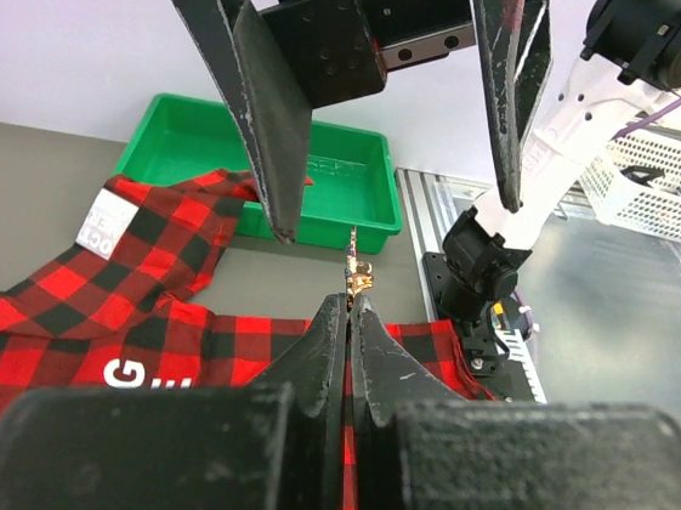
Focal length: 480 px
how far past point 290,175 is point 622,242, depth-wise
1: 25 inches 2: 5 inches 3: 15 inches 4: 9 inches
1
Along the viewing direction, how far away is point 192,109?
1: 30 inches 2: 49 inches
1
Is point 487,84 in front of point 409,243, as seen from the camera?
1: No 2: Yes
2
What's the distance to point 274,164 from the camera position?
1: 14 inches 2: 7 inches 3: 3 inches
2
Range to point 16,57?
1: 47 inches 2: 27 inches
2
